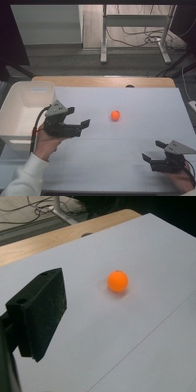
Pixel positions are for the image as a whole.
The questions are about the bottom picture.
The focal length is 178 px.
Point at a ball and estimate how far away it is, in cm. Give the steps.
Pixel: (118, 281)
Edge pixels: (117, 270), (117, 291)
Span in the image = 291 - 270 = 21 px
Actual span: about 4.0 cm
Distance = focal length * actual span / span in the image = 178 * 4.0 / 21 = 33.9 cm
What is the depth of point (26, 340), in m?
0.07
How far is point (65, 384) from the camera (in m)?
0.23
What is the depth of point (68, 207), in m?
2.07
